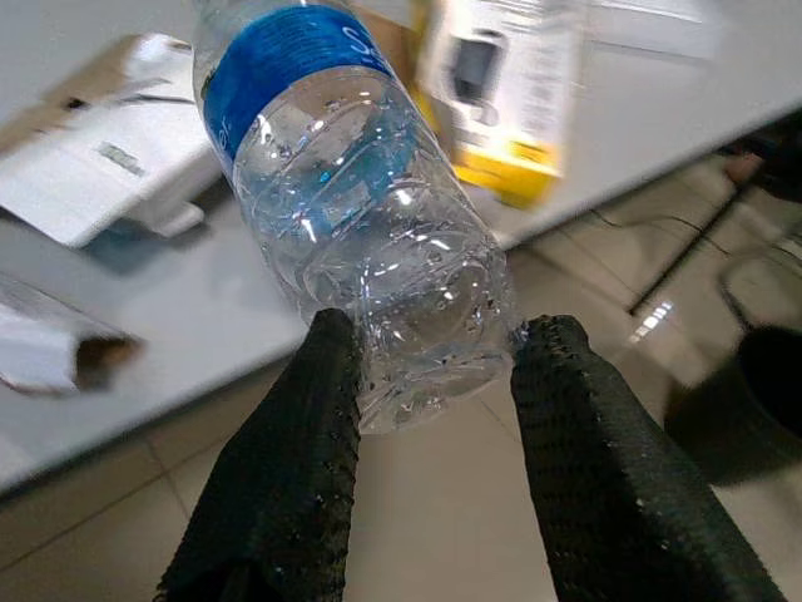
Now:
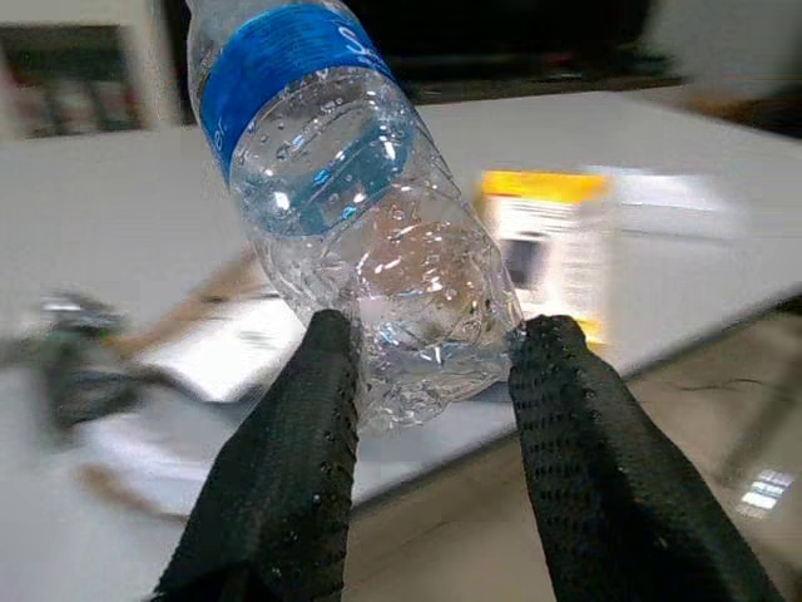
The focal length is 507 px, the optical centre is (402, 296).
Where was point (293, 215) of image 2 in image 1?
moved
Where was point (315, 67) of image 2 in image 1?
moved
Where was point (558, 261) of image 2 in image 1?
[516, 70]
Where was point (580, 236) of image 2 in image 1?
[548, 40]
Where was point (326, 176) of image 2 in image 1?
moved
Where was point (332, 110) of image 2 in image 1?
moved
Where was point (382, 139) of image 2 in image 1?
moved
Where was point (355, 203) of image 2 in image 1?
moved
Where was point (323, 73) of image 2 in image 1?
moved
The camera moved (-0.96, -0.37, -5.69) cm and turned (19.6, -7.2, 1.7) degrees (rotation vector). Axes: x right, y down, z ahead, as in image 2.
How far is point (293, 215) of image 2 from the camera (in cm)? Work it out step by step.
Same point in image 1: it moved, so can't triangulate
Estimated depth ≈ 11.4 cm
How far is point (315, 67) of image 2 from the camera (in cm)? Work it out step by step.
Same point in image 1: it moved, so can't triangulate
Estimated depth ≈ 11.5 cm
